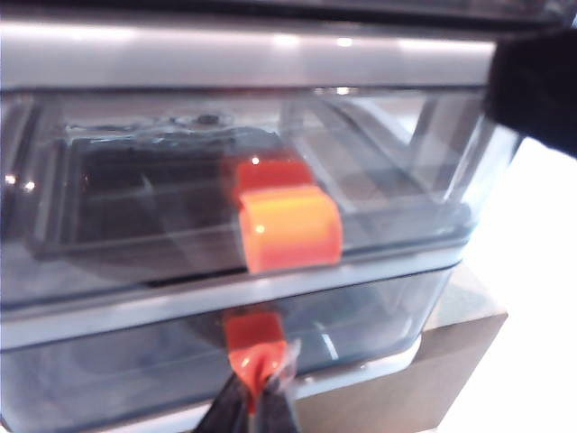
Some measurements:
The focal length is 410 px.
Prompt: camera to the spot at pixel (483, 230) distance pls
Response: 0.387 m

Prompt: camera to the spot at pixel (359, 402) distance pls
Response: 0.173 m

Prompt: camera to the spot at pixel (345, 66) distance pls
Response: 0.066 m

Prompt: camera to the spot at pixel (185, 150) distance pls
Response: 0.070 m

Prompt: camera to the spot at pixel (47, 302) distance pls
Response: 0.081 m

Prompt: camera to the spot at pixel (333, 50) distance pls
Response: 0.065 m

